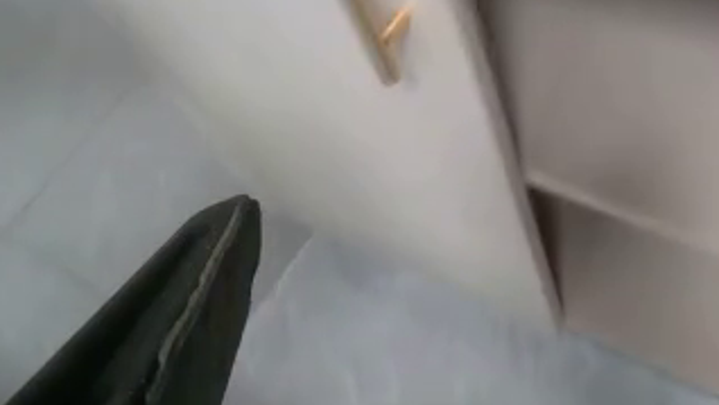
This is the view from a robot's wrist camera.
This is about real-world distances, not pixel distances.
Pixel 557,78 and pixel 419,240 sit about 0.221 m from each other.
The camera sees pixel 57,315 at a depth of 0.824 m.
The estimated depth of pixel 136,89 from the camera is 0.760 m.
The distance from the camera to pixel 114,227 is 0.816 m.
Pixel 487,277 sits 0.705 m from the camera.
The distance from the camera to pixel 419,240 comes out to 0.725 m.
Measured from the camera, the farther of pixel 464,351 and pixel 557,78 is pixel 464,351.
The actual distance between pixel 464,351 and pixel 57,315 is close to 0.451 m.
